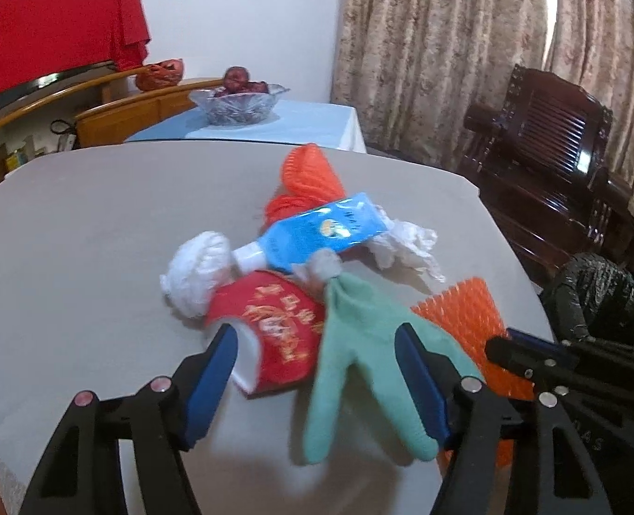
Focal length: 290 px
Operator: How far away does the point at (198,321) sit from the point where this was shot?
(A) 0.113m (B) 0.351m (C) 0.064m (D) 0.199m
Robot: D
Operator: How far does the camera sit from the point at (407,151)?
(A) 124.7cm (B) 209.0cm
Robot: B
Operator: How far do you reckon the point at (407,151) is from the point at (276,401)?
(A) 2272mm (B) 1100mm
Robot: A
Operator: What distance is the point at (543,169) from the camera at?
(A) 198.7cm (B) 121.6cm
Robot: B
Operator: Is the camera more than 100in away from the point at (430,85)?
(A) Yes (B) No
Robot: B
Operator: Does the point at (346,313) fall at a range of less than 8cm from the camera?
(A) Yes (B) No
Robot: B
